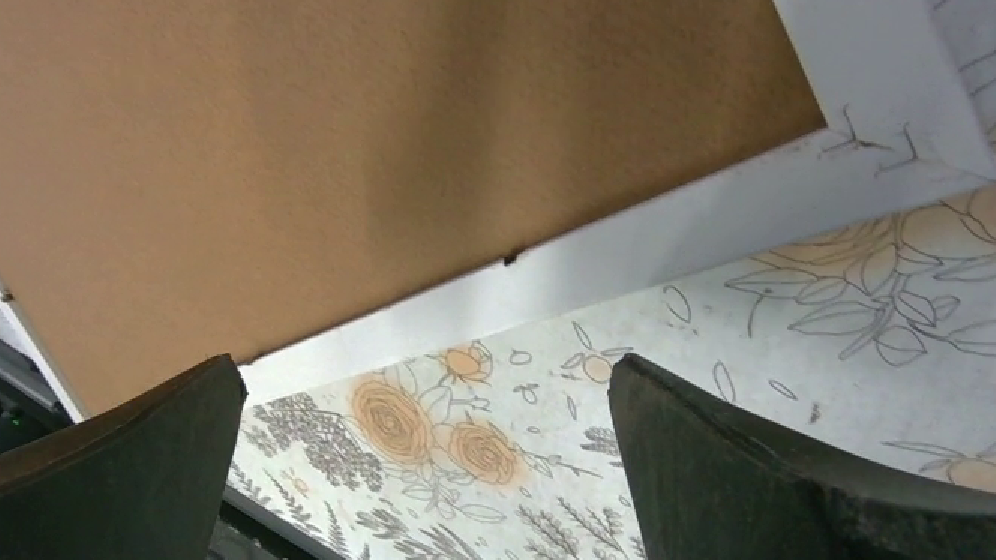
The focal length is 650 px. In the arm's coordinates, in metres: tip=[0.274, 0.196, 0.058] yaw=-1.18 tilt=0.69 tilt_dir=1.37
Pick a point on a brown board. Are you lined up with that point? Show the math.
Brown board: pixel (255, 119)
Spot straight below the gripper: (528, 278)
Error right in the image ≈ -0.097 m
Error up in the image ≈ 0.035 m
Image right, in the arm's axes = (cos(yaw), sin(yaw)) = (cos(-1.18), sin(-1.18)) = (0.381, -0.925)
Image up, in the arm's axes = (-sin(yaw), cos(yaw)) = (0.925, 0.381)
Move = error right · image right + error up · image up = -0.097 · (0.381, -0.925) + 0.035 · (0.925, 0.381) = (-0.005, 0.103) m
Target = tip + move = (0.274, 0.196) + (-0.005, 0.103) = (0.269, 0.299) m
Distance to move = √((-0.005)² + 0.103²) = 0.103 m
Lined up (within 0.02 m)? 0.103 ≥ 0.02, so no
